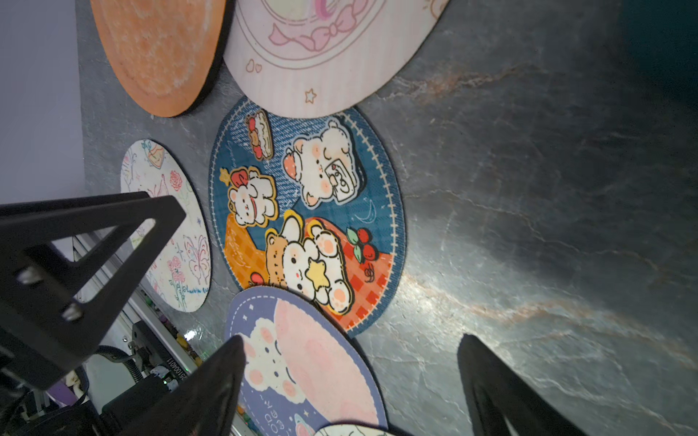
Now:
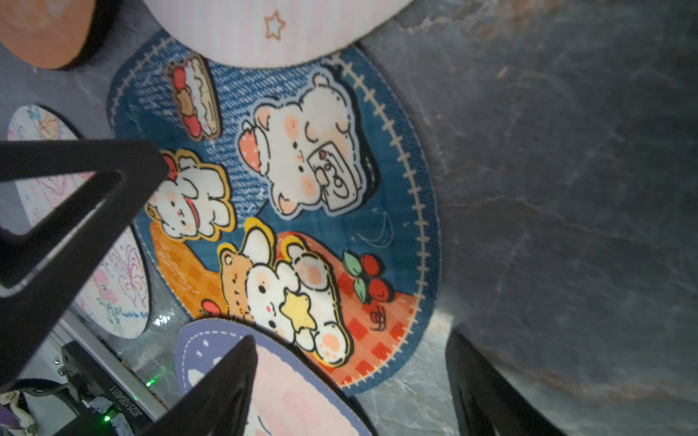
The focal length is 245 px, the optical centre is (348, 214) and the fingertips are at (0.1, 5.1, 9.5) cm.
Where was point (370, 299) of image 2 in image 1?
[364, 259]
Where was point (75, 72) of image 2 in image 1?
[180, 118]
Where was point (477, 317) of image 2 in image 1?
[431, 269]
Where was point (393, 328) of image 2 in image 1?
[378, 279]
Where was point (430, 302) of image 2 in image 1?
[400, 257]
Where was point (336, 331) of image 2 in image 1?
[343, 286]
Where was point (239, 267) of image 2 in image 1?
[278, 245]
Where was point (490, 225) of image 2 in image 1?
[433, 207]
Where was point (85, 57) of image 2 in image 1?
[190, 110]
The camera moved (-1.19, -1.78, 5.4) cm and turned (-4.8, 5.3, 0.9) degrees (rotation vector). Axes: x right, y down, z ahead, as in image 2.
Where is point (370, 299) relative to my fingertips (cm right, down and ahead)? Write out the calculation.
Same point in image 1: (364, 259)
Lens distortion: small
Corrected for the turn = (364, 259) rotated by (4.8, -5.3, -0.9) degrees = (342, 238)
Disparity in y = 238 - 299 = -61 px
Pixels from centre = 238 - 214 = 24 px
Depth = (focal length * move down - pixels from centre * move ahead) / disparity = (245 * (-1.78) - 24 * 5.4) / (-61) = (-436.1 - 129.6) / (-61) = -565.7 / (-61) = 9.3 cm
Right of the camera ≈ 0.8 cm
Down from the camera ≈ 3.0 cm
From the fingertips = (right, down, depth) - fingertips = (0.8, 3.0, 9.3) - (0.1, 5.1, 9.5) = (0.7, -2.1, -0.2) cm
Between the fingers? no
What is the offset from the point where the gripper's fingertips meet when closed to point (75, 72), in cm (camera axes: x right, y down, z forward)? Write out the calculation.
Same point in image 1: (180, 118)
Lens distortion: small
Corrected for the turn = (180, 118) rotated by (4.8, -5.3, -0.9) degrees = (135, 88)
Disparity in x = 135 - 75 = 60 px
Pixels from centre = 135 - 348 = -213 px
Depth = (focal length * move right - pixels from centre * move ahead) / disparity = (245 * (-1.19) - (-213) * 5.4) / 60 = (-291.55 - (-1150.2)) / 60 = 858.65 / 60 = 14.3 cm
Right of the camera ≈ -16.1 cm
Down from the camera ≈ -7.8 cm
From the fingertips = (right, down, depth) - fingertips = (-16.1, -7.8, 14.3) - (0.1, 5.1, 9.5) = (-16.2, -12.9, 4.8) cm
Between the fingers? no
